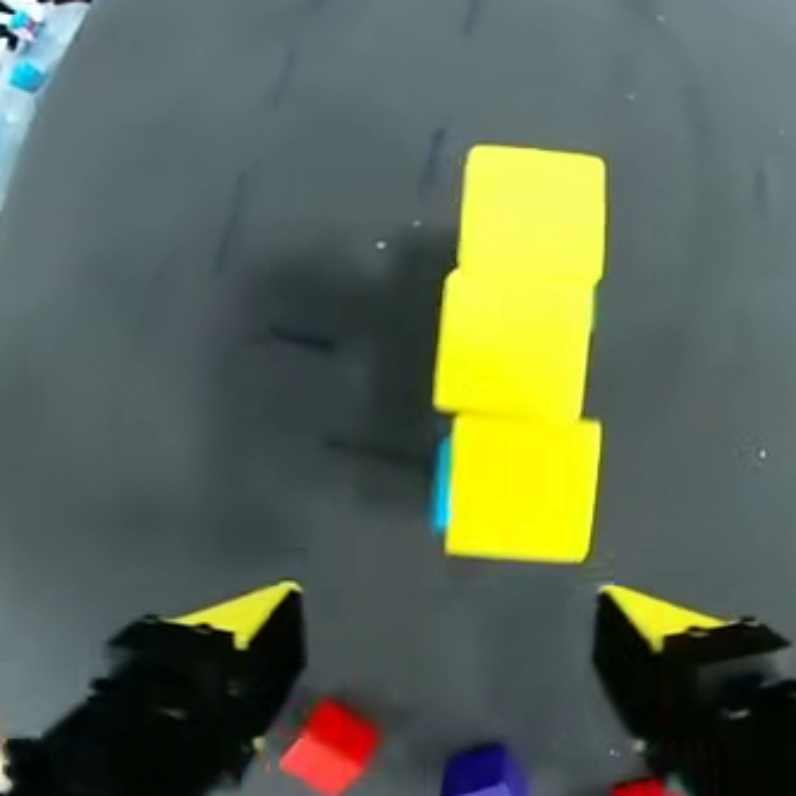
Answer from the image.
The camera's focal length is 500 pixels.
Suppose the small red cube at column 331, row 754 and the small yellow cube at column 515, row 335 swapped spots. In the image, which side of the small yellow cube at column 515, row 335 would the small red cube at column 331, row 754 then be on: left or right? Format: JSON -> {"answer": "right"}
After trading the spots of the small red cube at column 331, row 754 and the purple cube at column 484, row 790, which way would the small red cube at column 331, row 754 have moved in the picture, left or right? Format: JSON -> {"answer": "right"}
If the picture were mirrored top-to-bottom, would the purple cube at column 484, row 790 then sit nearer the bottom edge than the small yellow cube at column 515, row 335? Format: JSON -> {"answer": "no"}
